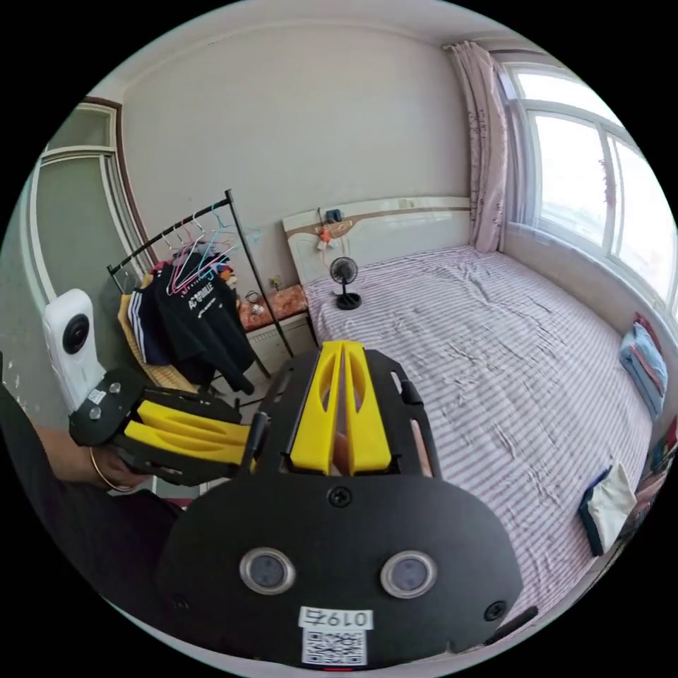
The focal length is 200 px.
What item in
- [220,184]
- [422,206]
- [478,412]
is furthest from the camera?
[422,206]

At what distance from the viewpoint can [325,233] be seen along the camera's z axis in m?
1.263

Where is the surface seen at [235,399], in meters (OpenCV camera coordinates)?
(-0.846, 0.453, 1.434)

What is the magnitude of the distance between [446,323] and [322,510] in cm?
105.7

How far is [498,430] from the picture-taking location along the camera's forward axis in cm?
49.1

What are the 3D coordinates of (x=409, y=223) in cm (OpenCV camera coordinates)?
(57.4, -98.2, 140.2)

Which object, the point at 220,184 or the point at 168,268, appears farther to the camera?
the point at 220,184

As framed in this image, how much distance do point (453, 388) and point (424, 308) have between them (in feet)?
1.743

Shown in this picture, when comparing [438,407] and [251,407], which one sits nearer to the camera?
[438,407]

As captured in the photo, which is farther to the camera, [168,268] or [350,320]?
[350,320]

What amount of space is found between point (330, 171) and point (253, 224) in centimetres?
66.7

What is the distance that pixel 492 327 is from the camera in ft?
2.776

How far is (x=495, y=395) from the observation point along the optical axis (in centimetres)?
58.2

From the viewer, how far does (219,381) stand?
1368 millimetres

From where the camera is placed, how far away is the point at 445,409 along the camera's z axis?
1.972 feet

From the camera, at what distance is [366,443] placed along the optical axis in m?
0.064

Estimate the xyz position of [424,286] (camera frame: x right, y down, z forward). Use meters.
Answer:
(0.558, -0.374, 1.209)

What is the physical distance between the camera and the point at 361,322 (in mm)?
1044

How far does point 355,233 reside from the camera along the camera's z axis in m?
1.341

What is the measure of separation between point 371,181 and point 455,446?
1697 mm

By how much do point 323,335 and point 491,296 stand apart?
1.083 m

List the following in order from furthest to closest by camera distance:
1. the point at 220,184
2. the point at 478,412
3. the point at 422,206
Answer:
the point at 422,206 → the point at 220,184 → the point at 478,412

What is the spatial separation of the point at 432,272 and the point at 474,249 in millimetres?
773
